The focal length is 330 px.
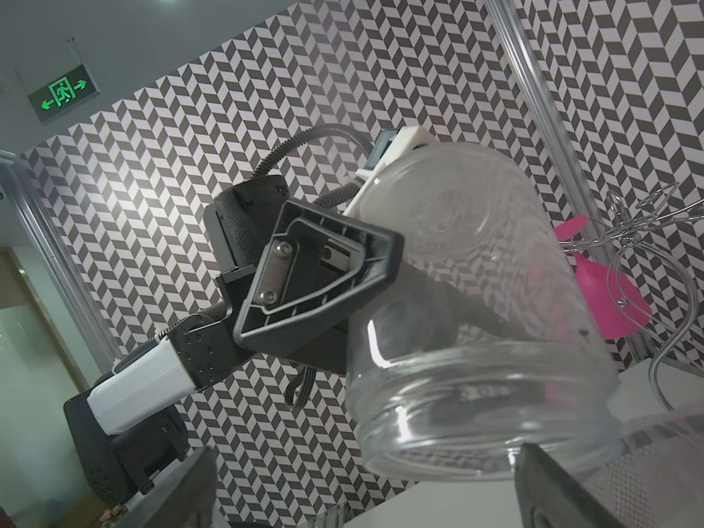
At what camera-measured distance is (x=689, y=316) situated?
56.7cm

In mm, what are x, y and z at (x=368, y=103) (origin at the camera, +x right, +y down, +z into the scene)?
(34, -308, 674)

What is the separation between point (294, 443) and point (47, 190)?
28.63 inches

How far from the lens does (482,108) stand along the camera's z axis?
0.677 m

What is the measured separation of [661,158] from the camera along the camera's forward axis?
0.501 m

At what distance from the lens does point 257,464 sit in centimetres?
71.4

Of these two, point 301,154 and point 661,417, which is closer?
point 661,417

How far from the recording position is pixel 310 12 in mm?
659

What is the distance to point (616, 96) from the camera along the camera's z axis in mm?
525

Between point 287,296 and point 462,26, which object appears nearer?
point 287,296

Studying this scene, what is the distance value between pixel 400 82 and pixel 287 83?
230 millimetres

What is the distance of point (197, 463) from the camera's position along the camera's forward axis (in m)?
0.084

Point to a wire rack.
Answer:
[629,239]

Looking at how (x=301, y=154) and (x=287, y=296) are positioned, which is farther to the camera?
(x=301, y=154)

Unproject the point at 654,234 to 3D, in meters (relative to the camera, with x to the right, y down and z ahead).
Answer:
(0.532, -0.050, 0.583)

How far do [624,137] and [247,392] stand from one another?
2.715 ft

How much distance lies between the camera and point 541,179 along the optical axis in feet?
2.240
